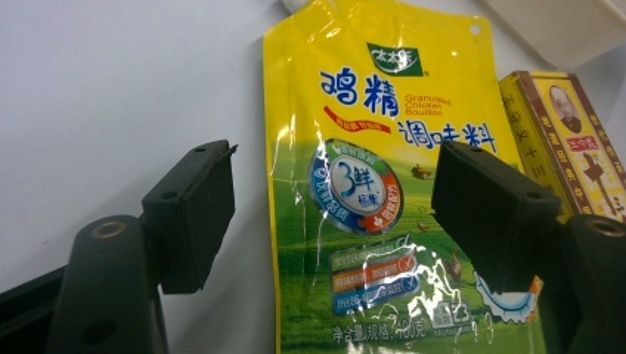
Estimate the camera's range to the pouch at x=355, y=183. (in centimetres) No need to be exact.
13
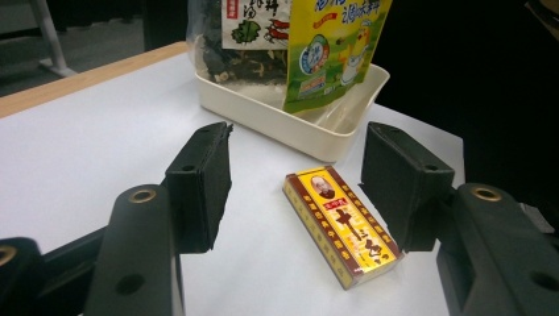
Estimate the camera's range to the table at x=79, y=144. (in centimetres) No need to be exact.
31
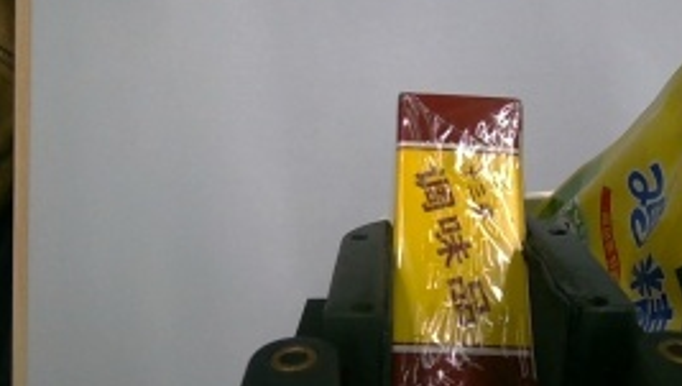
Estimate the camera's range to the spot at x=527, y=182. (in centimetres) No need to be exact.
29
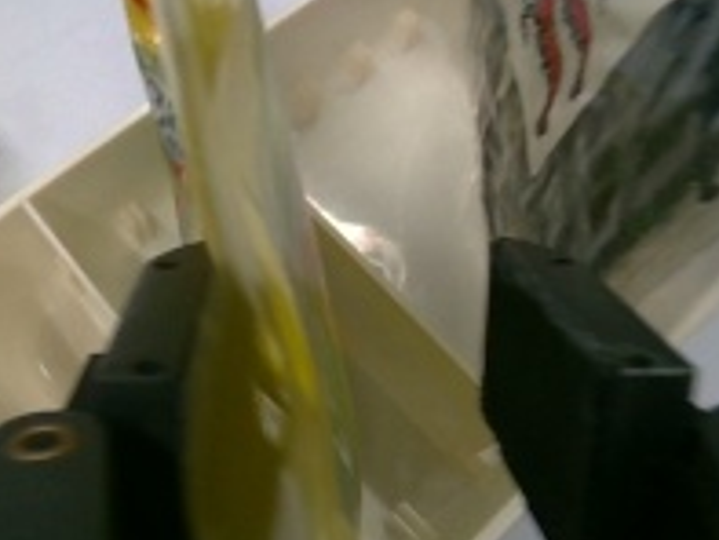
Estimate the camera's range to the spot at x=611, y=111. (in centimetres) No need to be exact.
15
